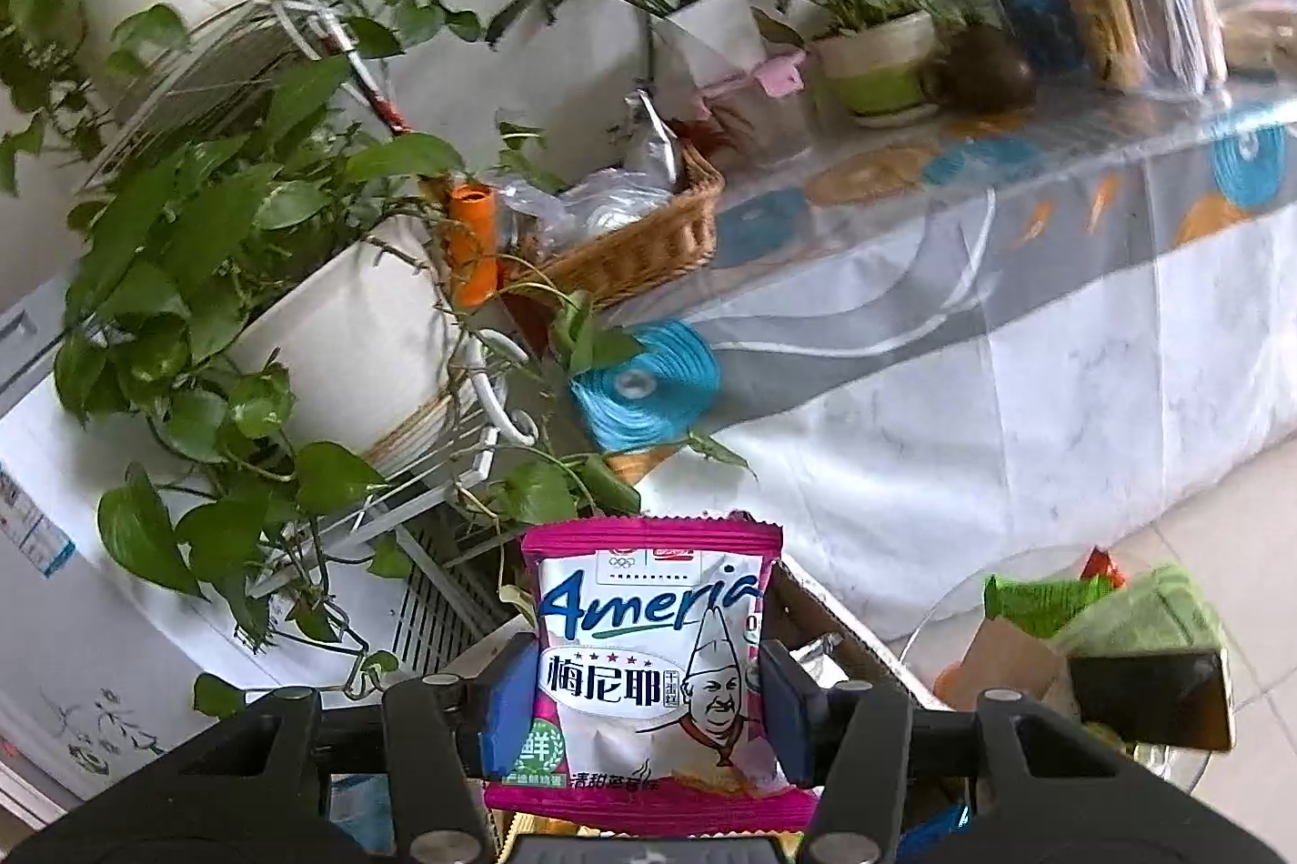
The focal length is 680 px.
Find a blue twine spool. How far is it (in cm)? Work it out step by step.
Location: (648, 401)
Opposite edges: (594, 437), (705, 343)
Size in pixels = √((705 - 594)² + (437 - 343)²) = 145 px
Physical size ≈ 10.0 cm
Distance = focal length × physical size / size in pixels = 680 × 10.0 / 145 = 46.9 cm
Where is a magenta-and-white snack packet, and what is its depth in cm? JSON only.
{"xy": [648, 738], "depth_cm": 12.4}
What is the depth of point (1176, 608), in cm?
35.3
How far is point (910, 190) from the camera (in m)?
0.432
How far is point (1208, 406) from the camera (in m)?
0.473
